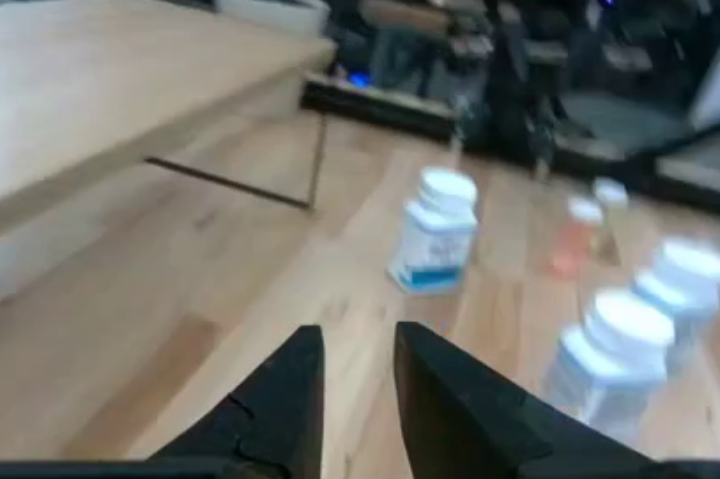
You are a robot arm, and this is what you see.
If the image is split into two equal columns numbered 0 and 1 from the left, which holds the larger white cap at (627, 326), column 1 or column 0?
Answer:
column 1
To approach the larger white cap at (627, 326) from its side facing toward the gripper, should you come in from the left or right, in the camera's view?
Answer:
left
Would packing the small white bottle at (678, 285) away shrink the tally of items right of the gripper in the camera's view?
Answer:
yes
